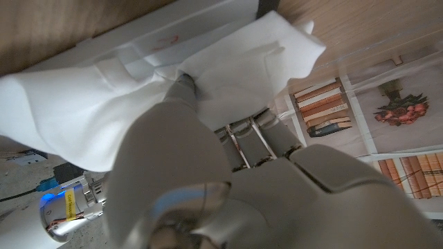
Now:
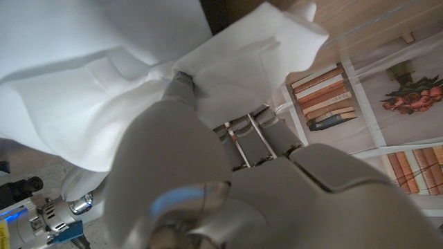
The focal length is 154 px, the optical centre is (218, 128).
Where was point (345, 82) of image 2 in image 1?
[342, 95]
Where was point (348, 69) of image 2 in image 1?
[345, 83]
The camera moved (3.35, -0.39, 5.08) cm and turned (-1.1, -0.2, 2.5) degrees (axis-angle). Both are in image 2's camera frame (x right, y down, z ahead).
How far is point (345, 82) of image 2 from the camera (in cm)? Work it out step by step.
In image 1: (342, 95)
Lens distortion: small
Without the rotation = (342, 95) rotated by (1.1, 0.2, -2.5) degrees = (342, 86)
Parallax in y = 86 - 82 = 4 px, too small to triangulate
Estimated depth ~ 43.2 cm
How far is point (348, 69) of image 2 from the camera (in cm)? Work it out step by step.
In image 1: (345, 83)
Lens distortion: small, but non-square pixels can throw off triangulation
Estimated depth ~ 42.4 cm
